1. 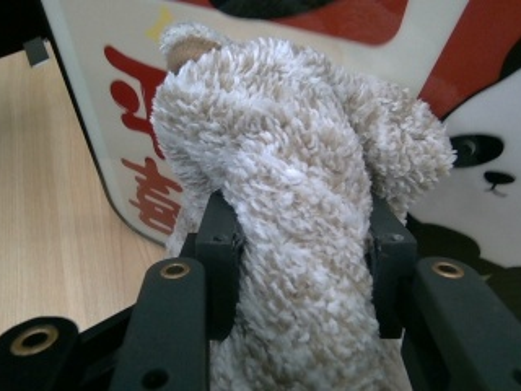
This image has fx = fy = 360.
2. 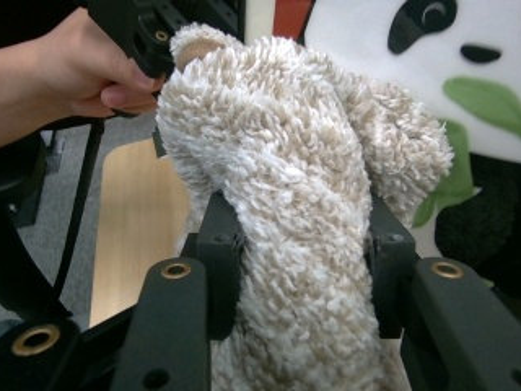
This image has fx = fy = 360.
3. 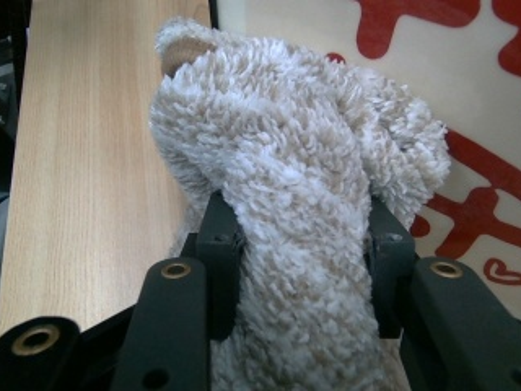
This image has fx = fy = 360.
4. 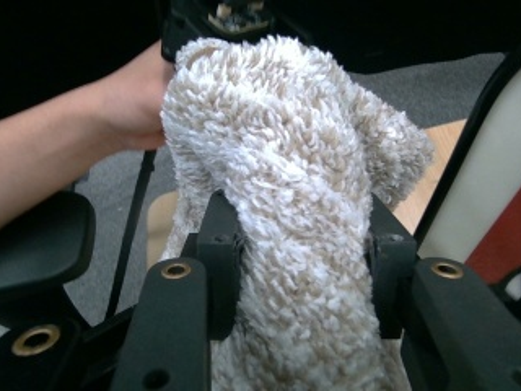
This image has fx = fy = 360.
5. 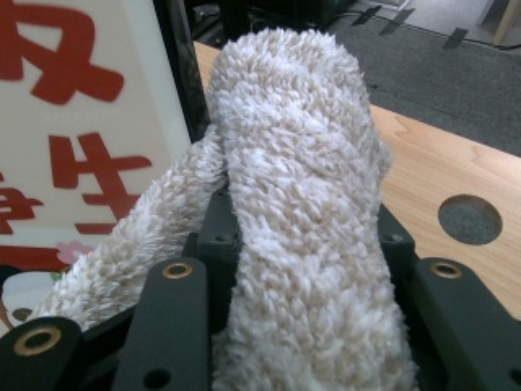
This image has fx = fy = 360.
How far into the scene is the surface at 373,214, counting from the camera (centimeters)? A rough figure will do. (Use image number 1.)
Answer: 9 centimetres
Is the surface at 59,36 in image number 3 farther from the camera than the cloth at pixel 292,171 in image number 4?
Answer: yep
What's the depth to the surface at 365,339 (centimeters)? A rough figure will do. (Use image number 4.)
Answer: 7 centimetres
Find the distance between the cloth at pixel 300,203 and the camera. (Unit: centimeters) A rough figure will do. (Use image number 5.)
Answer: 8 centimetres
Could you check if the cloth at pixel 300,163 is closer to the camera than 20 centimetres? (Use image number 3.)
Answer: yep
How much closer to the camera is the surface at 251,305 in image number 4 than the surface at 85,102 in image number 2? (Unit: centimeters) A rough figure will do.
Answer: 16 centimetres
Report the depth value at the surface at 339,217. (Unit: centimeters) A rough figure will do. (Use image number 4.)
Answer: 8 centimetres
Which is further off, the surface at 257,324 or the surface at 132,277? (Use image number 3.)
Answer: the surface at 132,277
